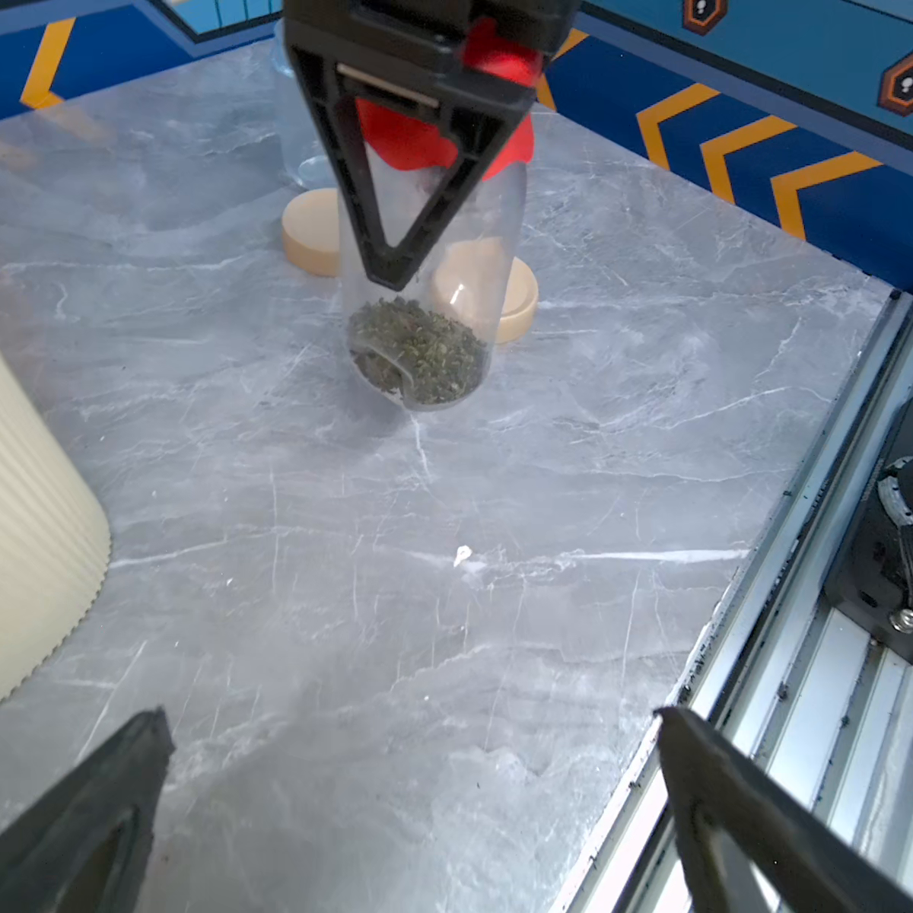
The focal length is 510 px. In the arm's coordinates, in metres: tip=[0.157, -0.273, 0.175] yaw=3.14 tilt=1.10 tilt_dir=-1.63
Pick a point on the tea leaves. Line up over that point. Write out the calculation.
Tea leaves: at (418, 359)
Spot straight below the gripper: (380, 799)
Error right in the picture ≈ 0.008 m
Error up in the picture ≈ 0.158 m
Picture right, in the arm's axes = (cos(yaw), sin(yaw)) = (cos(3.14), sin(3.14)) = (-1.000, 0.002)
Picture up, in the arm's axes = (-sin(yaw), cos(yaw)) = (-0.002, -1.000)
Move = error right × picture right + error up × picture up = 0.008 × (-1.000, 0.002) + 0.158 × (-0.002, -1.000) = (-0.008, -0.158) m
New position = tip + move = (0.157, -0.273) + (-0.008, -0.158) = (0.149, -0.431) m
Length of the move = √((-0.008)² + (-0.158)²) = 0.158 m
Already lined up (within 0.02 m)? 0.158 ≥ 0.02, so no
